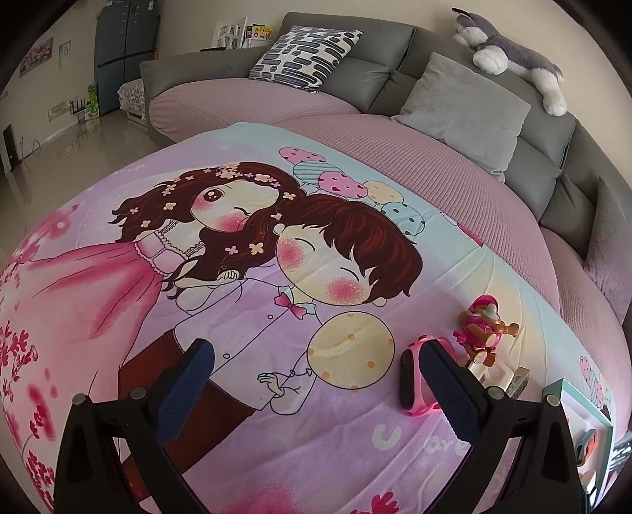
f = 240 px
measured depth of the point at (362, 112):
82.4 cm
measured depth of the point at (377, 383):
15.7 cm
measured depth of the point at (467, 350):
15.1 cm
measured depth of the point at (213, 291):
17.5 cm
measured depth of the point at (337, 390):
14.9 cm
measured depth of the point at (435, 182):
39.3 cm
